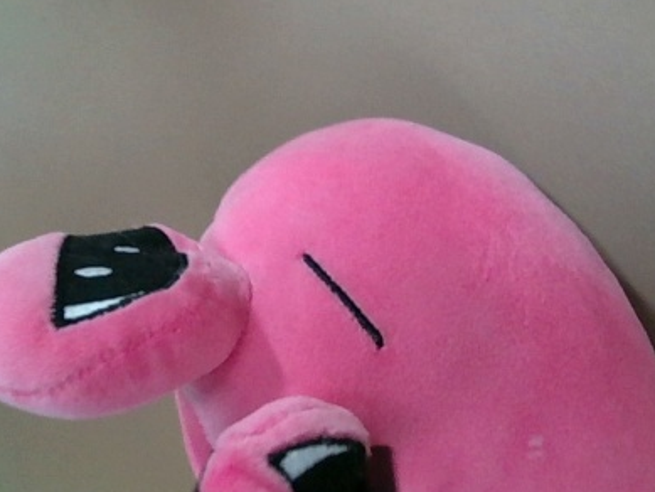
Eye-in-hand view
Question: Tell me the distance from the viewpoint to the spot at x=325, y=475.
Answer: approx. 4.9 inches

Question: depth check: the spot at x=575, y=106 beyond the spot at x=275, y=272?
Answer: yes

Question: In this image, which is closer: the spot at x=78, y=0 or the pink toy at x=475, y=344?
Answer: the pink toy at x=475, y=344

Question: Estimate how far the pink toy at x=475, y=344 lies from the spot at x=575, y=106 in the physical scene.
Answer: approx. 5.3 inches

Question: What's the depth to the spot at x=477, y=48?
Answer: approx. 11.6 inches

